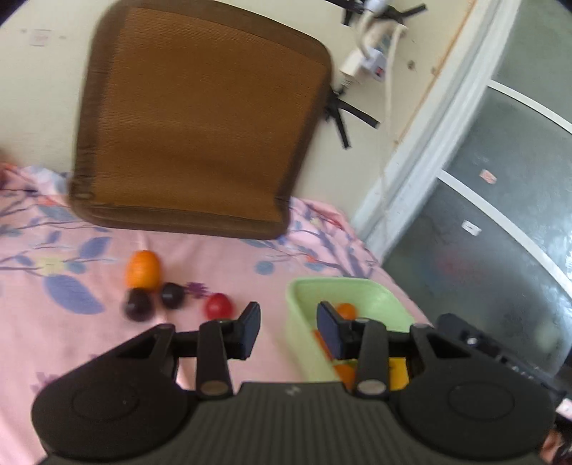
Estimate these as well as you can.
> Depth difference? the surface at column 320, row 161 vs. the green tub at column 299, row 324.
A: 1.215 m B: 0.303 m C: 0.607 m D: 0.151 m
B
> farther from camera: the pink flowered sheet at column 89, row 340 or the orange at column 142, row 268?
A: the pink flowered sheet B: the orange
B
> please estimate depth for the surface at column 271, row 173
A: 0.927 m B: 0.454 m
B
